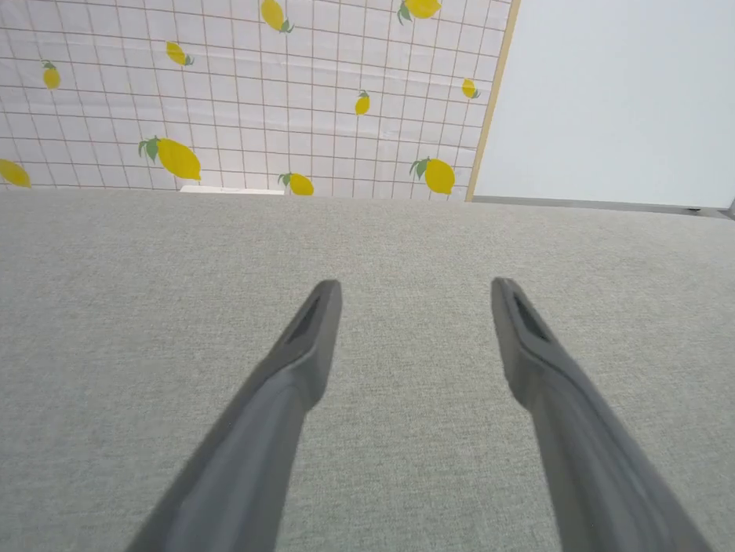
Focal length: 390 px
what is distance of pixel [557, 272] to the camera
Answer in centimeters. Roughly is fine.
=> 33 cm.
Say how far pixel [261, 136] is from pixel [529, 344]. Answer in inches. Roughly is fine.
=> 35 in.
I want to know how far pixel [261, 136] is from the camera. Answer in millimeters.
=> 866 mm.
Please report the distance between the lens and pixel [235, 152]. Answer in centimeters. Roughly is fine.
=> 88 cm.
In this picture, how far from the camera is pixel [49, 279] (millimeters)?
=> 281 mm.
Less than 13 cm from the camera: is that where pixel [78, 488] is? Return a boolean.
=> False
